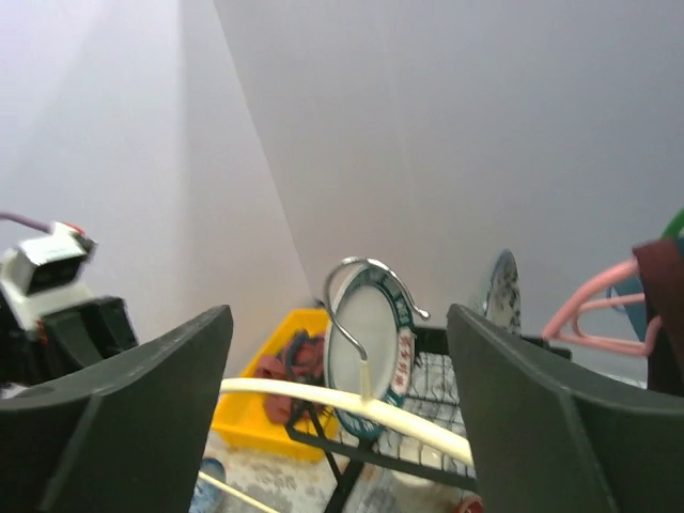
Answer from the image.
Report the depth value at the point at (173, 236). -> The point at (173, 236) sits about 880 mm away.
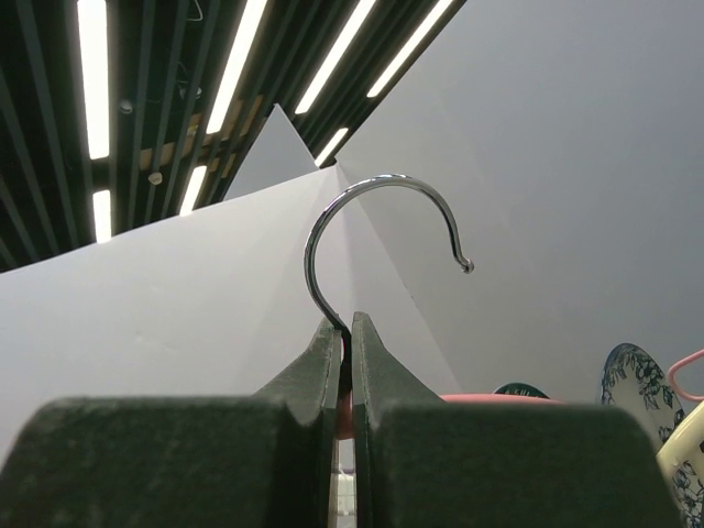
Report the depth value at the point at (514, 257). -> The point at (514, 257) sits about 923 mm away.
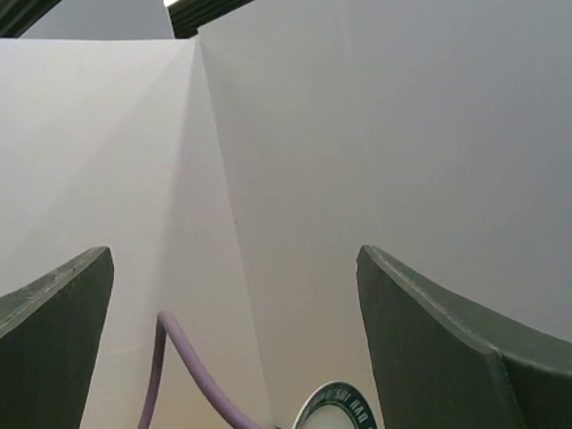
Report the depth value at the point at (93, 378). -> The point at (93, 378) sits about 961 mm away.
